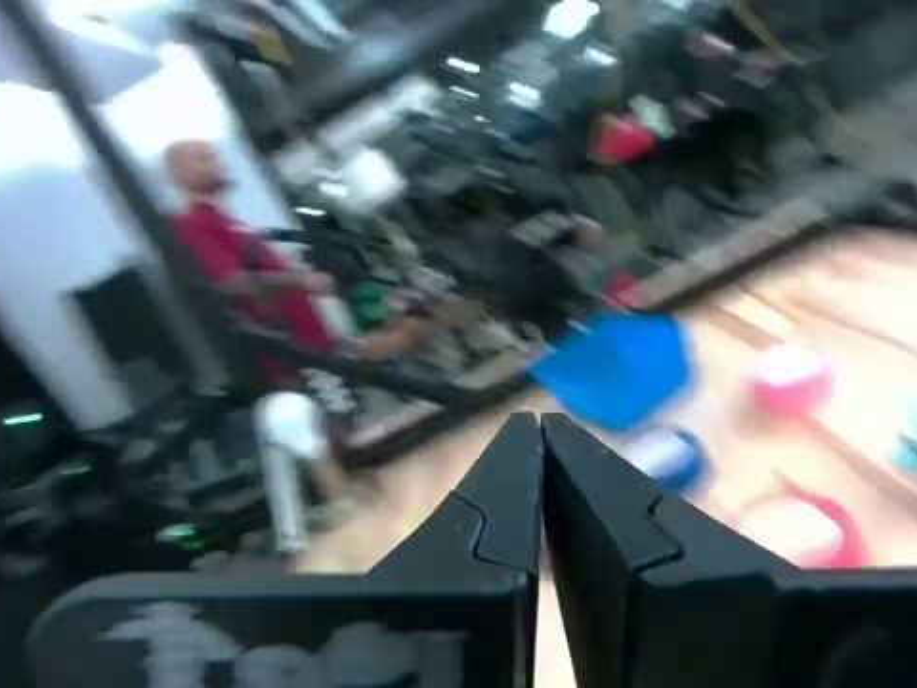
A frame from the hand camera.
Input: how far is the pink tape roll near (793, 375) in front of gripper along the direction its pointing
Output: Approximately 0.33 m.
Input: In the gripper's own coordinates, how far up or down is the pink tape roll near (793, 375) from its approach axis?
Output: 0.13 m down.
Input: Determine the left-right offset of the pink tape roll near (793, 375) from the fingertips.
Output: 0.21 m to the right.
